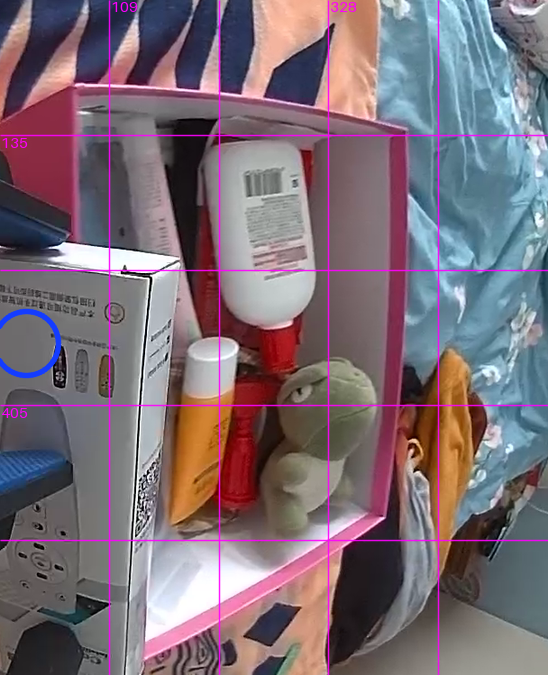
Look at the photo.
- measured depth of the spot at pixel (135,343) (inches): 4.2
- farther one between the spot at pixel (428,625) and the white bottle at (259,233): spot at pixel (428,625)
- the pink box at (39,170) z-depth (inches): 8.5
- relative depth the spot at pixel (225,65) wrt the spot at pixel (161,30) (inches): 2.1
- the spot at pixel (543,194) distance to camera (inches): 42.0
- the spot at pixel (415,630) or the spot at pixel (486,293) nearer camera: spot at pixel (486,293)
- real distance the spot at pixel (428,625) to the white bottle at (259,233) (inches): 89.0
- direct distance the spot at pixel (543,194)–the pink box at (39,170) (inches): 43.9
